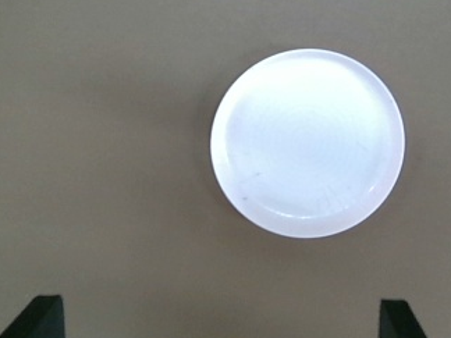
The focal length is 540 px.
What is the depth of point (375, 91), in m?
0.517
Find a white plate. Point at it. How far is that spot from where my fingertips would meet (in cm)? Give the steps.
Where the fingertips would meet: pixel (226, 312), depth ≈ 16.4 cm
White plate: pixel (306, 141), depth ≈ 53.1 cm
Forward = object depth - fingertip depth = 53.1 - 16.4 = 36.7 cm
Right of the fingertips ≈ 5.5 cm
Down from the fingertips ≈ -3.5 cm
Total distance = sqrt(forward^2 + right^2 + down^2) = sqrt(36.7^2 + 5.5^2 + (-3.5)^2) = 37.3 cm
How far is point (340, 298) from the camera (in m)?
0.562
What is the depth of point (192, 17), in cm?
51.6
